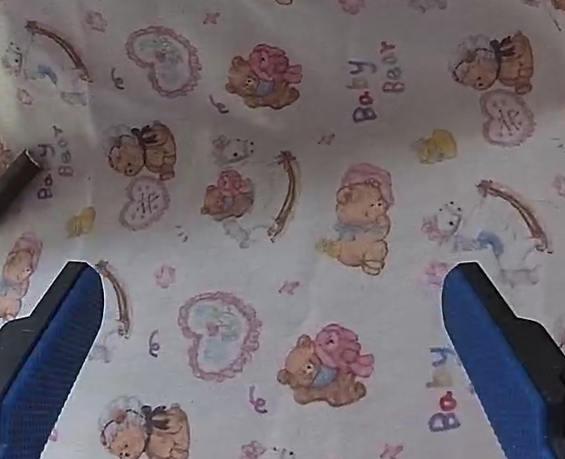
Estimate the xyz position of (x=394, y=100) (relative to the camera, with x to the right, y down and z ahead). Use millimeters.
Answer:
(49, -54, 211)

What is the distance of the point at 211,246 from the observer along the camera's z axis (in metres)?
0.21

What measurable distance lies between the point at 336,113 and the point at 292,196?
4.1 cm

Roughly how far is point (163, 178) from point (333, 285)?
97 millimetres

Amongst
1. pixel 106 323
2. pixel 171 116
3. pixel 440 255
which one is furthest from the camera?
pixel 171 116

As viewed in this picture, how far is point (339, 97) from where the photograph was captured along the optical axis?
0.21 m

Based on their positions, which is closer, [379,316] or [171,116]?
[379,316]

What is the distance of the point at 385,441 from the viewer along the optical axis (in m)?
0.16

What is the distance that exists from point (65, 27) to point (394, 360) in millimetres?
193

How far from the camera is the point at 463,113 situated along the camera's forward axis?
208 mm

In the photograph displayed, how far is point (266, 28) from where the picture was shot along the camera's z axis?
0.19m

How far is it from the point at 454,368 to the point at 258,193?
0.11 metres

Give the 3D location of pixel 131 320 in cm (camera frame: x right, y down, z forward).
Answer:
(-6.2, 3.9, 20.6)

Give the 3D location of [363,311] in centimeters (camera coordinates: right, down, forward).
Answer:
(2.9, 3.1, 18.5)

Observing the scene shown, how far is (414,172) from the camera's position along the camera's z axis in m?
0.21

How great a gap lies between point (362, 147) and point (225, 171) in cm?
6.1

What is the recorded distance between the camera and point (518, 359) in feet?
0.27

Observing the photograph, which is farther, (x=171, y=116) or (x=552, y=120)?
(x=171, y=116)

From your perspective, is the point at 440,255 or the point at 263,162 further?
the point at 263,162

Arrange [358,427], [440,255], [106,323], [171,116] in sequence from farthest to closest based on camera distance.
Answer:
[171,116]
[106,323]
[440,255]
[358,427]

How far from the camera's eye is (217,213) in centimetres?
22.0

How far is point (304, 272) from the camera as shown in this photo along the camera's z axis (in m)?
0.20

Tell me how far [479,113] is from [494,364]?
14.7 cm
